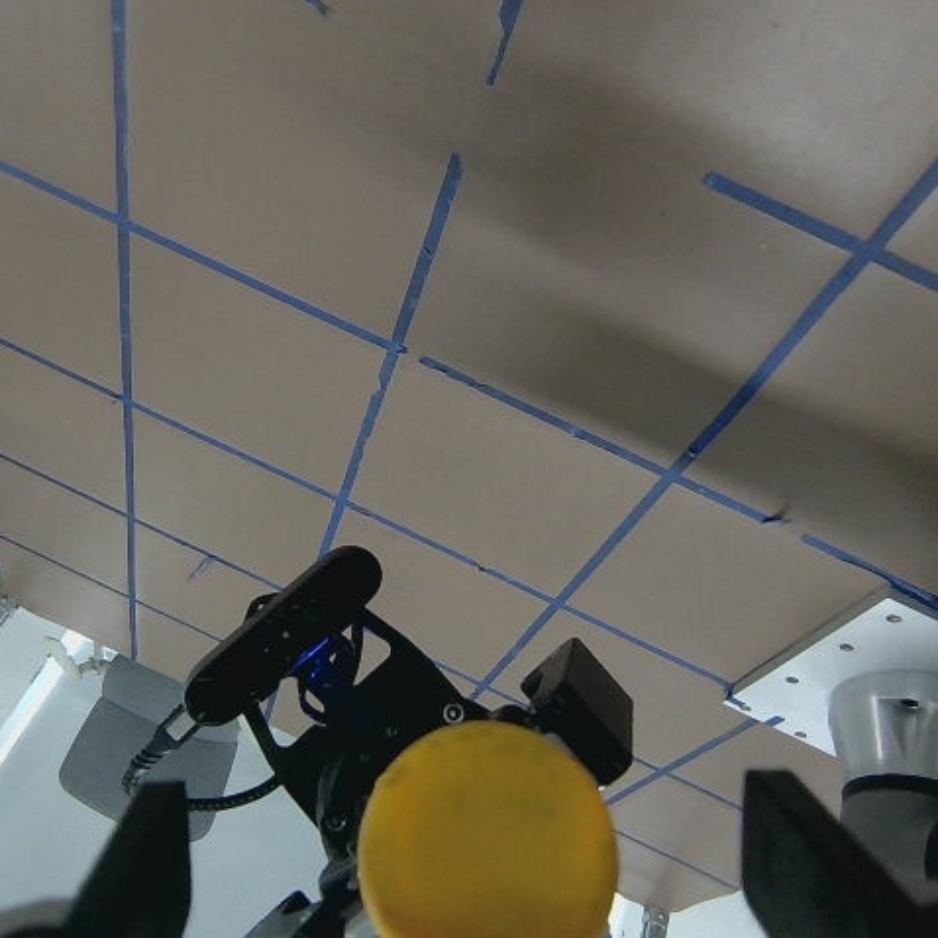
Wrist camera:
Right now, the yellow button located at (487,838) is 5.8 cm from the gripper tips.
